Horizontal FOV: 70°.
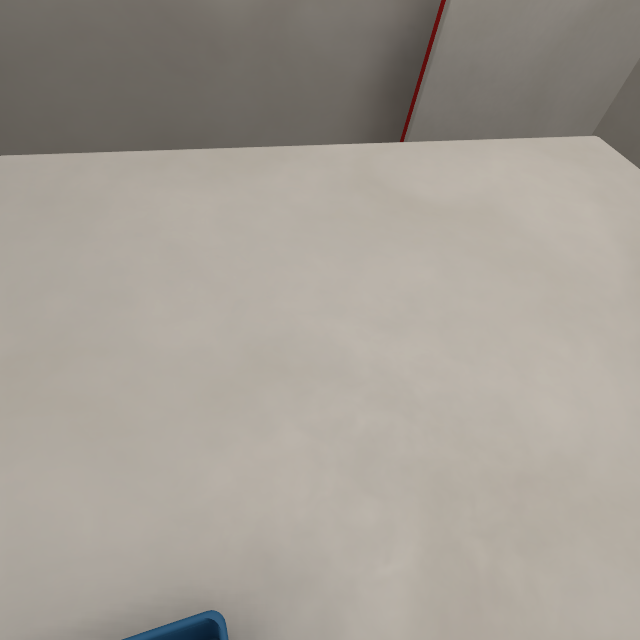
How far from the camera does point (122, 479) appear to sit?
0.420 meters

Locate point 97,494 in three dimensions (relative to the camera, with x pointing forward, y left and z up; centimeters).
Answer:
(40.9, 19.9, -15.6)

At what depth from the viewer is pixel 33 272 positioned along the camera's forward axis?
1.844 feet

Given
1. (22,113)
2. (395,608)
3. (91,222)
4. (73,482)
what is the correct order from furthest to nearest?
(22,113) > (91,222) > (73,482) > (395,608)

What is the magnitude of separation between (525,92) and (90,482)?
4.740 feet

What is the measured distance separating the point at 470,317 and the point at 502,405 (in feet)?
0.444

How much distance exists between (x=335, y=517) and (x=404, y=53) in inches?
50.29

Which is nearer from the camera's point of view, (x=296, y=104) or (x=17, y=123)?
(x=17, y=123)

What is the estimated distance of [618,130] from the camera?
5.808 ft

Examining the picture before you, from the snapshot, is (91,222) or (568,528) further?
(91,222)

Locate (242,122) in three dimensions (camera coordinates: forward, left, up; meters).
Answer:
(1.280, 0.218, 0.555)

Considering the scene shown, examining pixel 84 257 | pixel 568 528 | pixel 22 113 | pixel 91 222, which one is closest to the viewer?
pixel 568 528

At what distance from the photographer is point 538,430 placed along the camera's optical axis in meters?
0.519

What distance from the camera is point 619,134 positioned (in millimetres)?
1789

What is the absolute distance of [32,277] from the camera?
0.557 m

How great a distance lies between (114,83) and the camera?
43.58 inches

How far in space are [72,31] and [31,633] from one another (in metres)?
1.143

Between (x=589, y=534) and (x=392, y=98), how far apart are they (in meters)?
1.270

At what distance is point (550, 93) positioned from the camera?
4.400ft

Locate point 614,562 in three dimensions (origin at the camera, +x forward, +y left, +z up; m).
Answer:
(0.435, -0.281, -0.232)

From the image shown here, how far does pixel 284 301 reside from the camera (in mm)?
591

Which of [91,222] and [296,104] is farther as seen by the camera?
[296,104]

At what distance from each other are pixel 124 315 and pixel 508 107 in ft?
4.177
